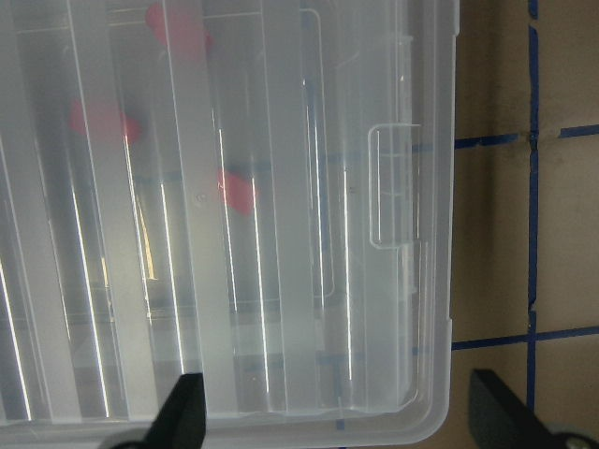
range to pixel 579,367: 0.539 m
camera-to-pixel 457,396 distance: 0.545 m
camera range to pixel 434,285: 0.301 m
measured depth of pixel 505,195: 0.491 m
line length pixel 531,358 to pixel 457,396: 0.102 m
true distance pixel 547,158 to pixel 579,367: 0.268 m
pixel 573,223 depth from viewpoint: 0.500 m
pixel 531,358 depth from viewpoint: 0.536 m
